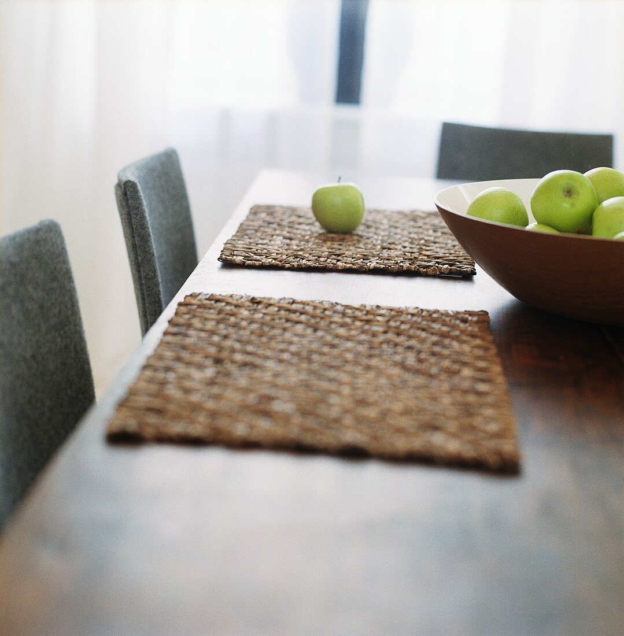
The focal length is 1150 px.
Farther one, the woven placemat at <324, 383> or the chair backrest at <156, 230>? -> the chair backrest
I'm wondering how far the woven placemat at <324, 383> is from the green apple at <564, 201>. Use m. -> roughly 0.387 m
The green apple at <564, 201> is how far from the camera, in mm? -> roughly 1284 mm
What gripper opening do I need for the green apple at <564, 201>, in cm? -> roughly 7.4 cm
